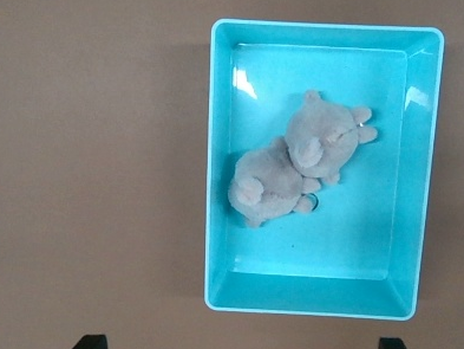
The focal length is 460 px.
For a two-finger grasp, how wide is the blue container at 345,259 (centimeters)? Looks like 24.6 centimeters.
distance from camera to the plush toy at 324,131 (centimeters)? The camera is 51.2 centimeters from the plush toy at 324,131.
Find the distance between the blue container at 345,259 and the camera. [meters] 0.618 meters from the camera.
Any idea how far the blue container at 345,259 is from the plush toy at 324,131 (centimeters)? Roughly 19.5 centimeters in a straight line.
